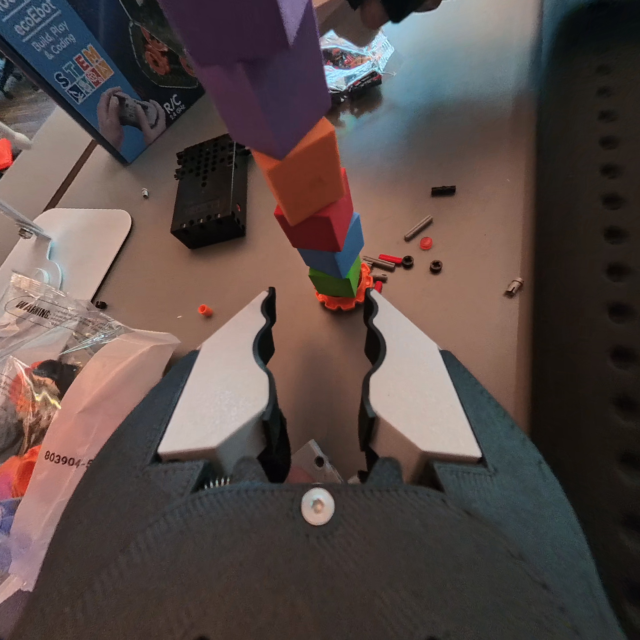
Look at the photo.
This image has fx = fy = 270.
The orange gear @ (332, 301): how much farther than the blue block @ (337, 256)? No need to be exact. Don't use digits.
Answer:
Five centimetres.
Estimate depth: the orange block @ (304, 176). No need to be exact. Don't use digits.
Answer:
Nine centimetres.
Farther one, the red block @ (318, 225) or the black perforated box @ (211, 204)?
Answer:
The black perforated box.
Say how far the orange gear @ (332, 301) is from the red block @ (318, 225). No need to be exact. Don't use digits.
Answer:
Seven centimetres.
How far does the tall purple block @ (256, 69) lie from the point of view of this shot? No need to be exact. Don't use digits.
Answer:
Six centimetres.
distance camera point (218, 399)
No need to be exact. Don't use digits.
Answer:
Seven centimetres.
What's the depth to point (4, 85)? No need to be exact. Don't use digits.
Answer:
Two hundred seventy-four centimetres.
